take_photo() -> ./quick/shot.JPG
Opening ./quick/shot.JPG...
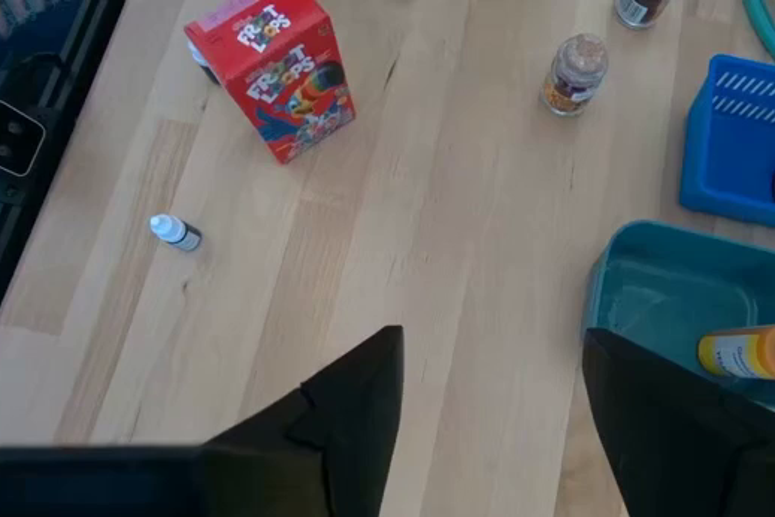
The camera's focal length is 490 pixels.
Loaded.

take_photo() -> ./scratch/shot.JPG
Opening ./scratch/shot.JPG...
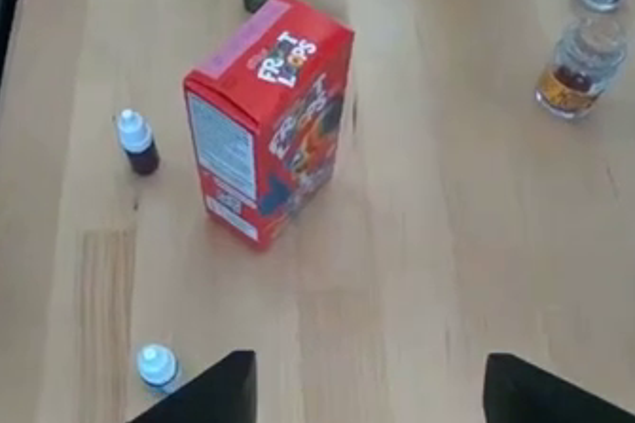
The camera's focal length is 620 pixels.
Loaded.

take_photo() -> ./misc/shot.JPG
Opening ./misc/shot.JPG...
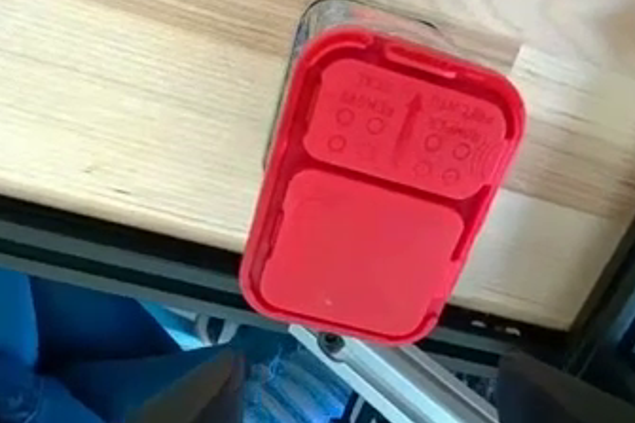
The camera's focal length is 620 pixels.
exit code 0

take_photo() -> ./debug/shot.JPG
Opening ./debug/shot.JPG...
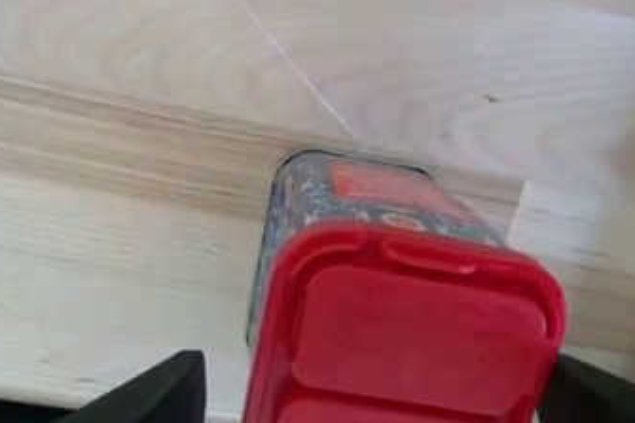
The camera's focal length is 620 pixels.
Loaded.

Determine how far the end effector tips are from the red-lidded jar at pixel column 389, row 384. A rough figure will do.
Close to 12 mm.
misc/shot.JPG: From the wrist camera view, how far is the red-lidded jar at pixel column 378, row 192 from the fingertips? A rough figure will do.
approx 40 mm
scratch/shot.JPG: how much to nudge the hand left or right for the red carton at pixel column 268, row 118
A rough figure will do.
Roughly 32 mm left.
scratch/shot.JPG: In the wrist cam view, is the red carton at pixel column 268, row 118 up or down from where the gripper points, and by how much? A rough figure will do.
Looks like 27 mm up.
